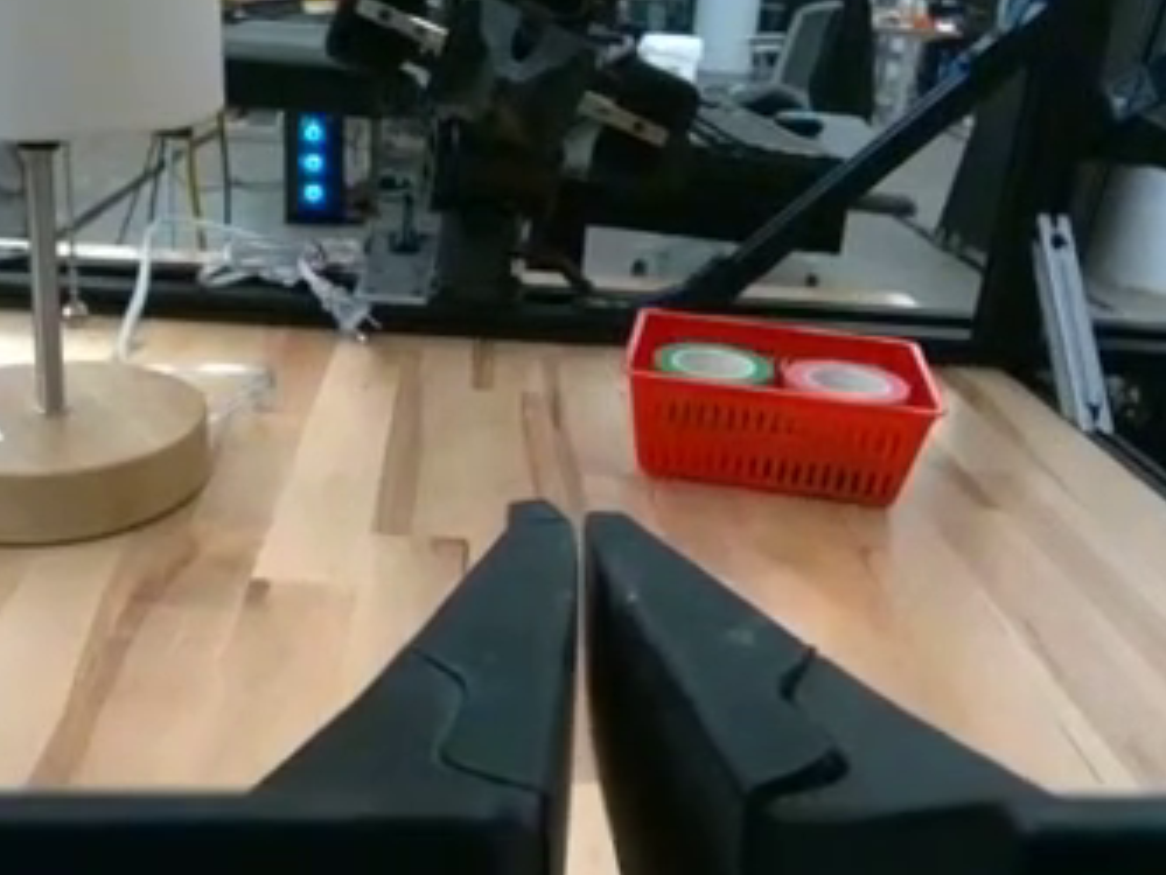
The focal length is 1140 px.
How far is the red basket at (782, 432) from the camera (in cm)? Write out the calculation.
Actual span ≈ 15.1 cm
Edges: (628, 388), (934, 428)
Span in pixels = √((934 - 628)² + (428 - 388)²) = 309 px
Distance = focal length · actual span / span in pixels = 1140 · 15.1 / 309 = 55.7 cm
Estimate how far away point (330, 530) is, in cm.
52.0
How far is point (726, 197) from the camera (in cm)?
79.9
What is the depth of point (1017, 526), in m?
0.566
